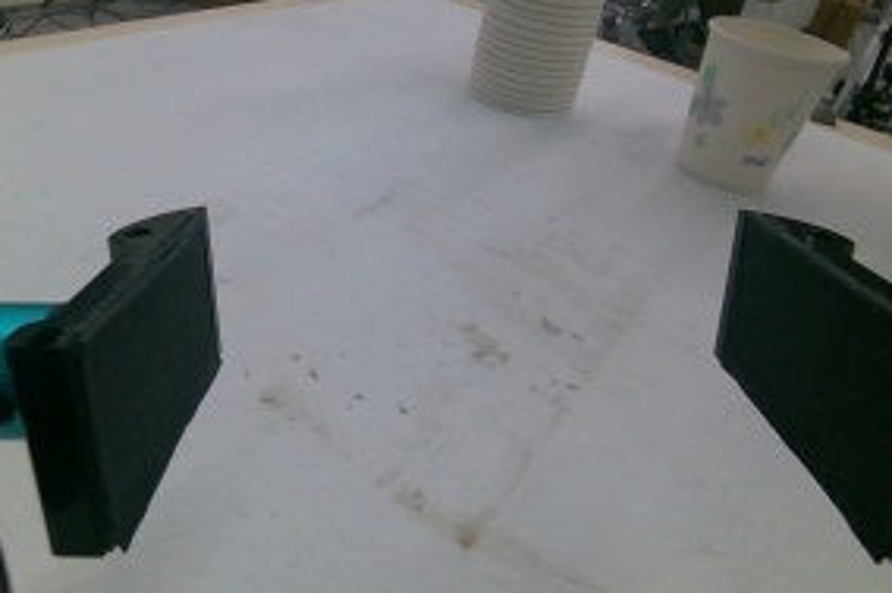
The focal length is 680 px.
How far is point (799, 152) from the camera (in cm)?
46.5
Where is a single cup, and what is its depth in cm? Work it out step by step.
Position in the image: (755, 98)
Opposite edges: (721, 185), (784, 28)
Apparent span = √((784 − 721)² + (185 − 28)²) = 169 px
Actual span ≈ 9.5 cm
Distance from the camera = focal length × actual span ÷ apparent span = 680 × 9.5 ÷ 169 = 38.2 cm
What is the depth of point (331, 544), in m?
0.169
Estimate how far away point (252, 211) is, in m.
0.290
